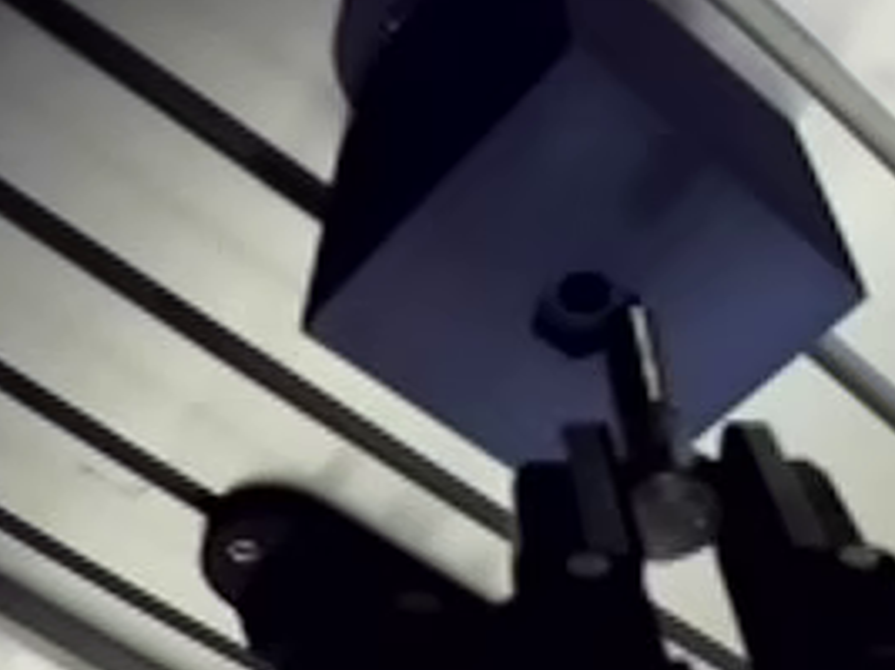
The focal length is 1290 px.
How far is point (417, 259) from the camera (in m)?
0.224
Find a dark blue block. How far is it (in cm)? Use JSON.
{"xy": [561, 152], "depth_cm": 21.2}
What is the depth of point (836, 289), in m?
0.226
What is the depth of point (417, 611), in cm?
12.9
